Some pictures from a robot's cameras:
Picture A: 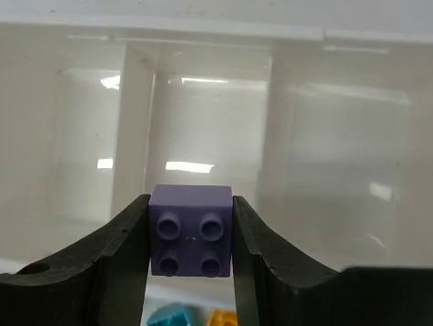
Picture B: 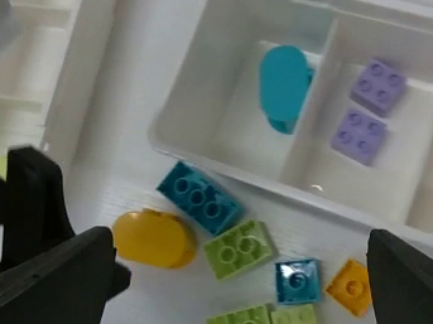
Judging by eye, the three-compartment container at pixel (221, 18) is 37 centimetres from the camera.
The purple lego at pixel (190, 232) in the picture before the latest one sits 13 centimetres from the camera.
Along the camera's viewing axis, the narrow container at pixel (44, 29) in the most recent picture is 49 centimetres out.
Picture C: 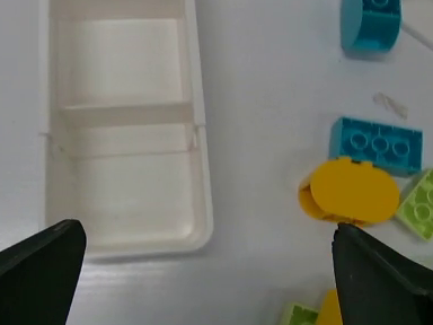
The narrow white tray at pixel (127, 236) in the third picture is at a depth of 31 centimetres.
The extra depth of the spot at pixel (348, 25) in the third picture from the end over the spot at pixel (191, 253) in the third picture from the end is 12 centimetres.
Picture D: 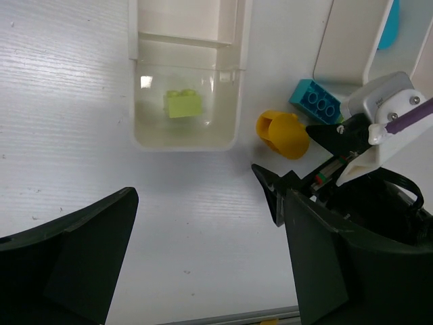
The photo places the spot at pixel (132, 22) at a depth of 20 centimetres.
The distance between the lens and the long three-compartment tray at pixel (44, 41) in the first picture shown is 21 centimetres.
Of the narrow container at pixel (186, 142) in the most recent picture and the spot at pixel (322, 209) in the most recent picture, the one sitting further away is the narrow container at pixel (186, 142) in the most recent picture.
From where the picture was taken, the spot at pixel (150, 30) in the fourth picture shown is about 25 centimetres away.
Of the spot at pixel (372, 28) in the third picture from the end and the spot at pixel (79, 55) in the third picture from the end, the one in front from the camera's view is the spot at pixel (372, 28) in the third picture from the end.
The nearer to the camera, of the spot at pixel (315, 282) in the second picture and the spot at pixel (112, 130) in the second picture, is the spot at pixel (315, 282) in the second picture.
